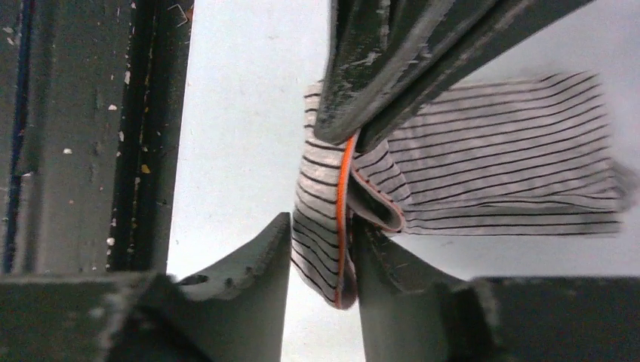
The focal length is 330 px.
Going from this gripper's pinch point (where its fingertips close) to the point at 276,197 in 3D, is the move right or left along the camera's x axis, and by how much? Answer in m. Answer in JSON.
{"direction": "left", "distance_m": 0.029}

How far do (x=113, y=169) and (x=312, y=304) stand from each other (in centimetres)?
15.4

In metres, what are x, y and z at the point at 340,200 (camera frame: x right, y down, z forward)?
(0.006, 0.006, 0.109)

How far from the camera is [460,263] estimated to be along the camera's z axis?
0.223m

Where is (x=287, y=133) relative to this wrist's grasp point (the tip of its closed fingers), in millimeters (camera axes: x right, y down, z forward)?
(-22, -48, 60)

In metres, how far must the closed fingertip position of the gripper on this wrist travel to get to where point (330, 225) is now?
0.034

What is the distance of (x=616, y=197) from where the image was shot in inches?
8.93

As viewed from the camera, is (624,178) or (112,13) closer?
(112,13)

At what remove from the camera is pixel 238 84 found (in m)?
0.206

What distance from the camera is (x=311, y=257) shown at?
0.128 metres

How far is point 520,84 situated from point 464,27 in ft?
0.565

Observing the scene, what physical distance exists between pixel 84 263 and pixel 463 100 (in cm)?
26.7

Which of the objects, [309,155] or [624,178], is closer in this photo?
[309,155]

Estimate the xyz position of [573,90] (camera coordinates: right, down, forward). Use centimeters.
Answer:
(17.2, -6.3, 22.0)

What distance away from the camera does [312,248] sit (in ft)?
0.414

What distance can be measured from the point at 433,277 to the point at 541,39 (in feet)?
0.723

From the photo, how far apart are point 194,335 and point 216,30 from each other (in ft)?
0.659

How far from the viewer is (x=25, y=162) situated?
19.7cm

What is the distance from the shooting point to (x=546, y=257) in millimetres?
226

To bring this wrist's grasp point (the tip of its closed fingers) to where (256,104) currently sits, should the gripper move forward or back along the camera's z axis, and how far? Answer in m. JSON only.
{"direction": "forward", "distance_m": 0.058}

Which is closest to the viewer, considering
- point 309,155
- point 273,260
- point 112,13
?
point 273,260

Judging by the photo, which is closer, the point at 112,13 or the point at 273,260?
the point at 273,260

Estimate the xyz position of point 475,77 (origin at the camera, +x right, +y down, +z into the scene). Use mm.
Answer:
(102, -70, 215)

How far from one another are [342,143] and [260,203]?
116mm

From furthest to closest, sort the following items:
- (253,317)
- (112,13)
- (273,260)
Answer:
(112,13) > (273,260) > (253,317)

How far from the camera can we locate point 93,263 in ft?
0.671

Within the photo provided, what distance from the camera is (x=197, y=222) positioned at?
20.9 centimetres
